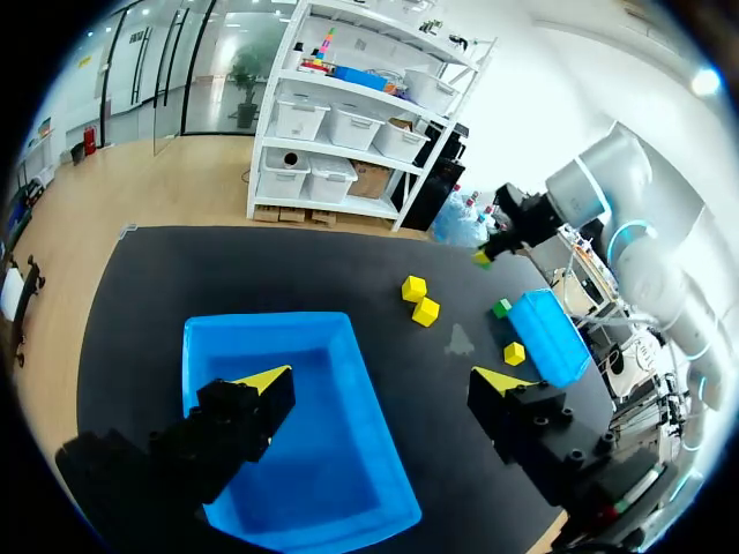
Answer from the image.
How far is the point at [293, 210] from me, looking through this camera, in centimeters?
153.6 cm.
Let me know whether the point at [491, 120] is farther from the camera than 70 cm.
Yes.
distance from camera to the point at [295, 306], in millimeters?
316 mm.
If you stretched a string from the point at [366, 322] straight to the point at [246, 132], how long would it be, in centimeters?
296.9 cm.
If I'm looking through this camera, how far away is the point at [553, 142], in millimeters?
2085 mm.
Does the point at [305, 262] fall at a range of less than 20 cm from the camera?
No.
